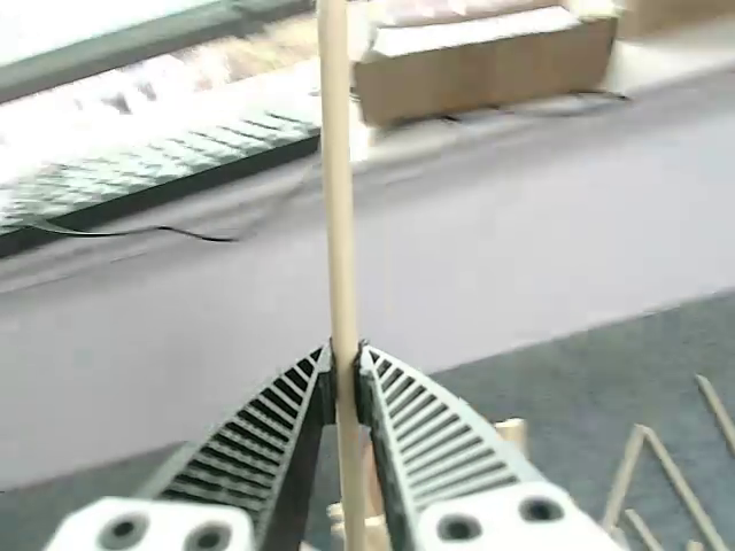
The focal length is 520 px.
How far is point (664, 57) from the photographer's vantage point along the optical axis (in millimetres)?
427

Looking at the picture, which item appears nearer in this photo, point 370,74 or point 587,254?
point 370,74

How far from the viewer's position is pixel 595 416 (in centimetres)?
46.2

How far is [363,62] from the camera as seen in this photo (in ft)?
1.23

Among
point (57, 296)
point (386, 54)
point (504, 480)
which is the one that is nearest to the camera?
point (504, 480)

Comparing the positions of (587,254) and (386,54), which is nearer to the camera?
(386,54)

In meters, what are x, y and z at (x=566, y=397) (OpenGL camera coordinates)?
(0.186, -0.113, -0.486)

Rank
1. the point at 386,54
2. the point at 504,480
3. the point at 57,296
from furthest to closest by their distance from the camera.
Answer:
the point at 57,296 > the point at 386,54 > the point at 504,480

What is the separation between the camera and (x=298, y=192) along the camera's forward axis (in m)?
0.43

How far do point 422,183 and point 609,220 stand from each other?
0.634ft

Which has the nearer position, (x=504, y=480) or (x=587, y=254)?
(x=504, y=480)

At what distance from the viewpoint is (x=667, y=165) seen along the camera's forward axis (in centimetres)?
47.4

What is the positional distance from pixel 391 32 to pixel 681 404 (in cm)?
39.2

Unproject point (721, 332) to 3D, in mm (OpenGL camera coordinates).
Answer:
(337, -53, -494)

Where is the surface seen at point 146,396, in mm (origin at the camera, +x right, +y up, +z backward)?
(-229, -124, -540)

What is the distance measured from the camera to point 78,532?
7.0cm

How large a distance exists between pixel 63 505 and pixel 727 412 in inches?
25.32

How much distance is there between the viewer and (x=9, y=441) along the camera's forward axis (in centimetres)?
55.1

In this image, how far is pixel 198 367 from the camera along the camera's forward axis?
0.53 m

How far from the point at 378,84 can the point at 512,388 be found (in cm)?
31.3

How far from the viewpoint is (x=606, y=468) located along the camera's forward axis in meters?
0.42

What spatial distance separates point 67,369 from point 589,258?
0.53 meters

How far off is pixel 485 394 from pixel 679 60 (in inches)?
13.23
